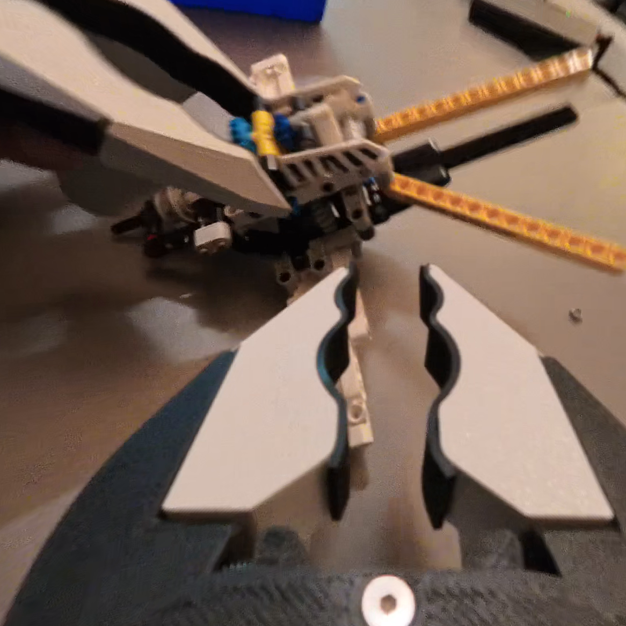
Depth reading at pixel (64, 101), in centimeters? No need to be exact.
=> 13
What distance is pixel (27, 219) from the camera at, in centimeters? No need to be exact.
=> 22
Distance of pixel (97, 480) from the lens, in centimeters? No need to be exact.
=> 8
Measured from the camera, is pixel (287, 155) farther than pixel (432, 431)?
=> yep
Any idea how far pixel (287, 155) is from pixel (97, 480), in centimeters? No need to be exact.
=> 12
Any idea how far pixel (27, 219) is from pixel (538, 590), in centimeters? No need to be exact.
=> 24
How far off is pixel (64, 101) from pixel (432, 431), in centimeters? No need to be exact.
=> 13
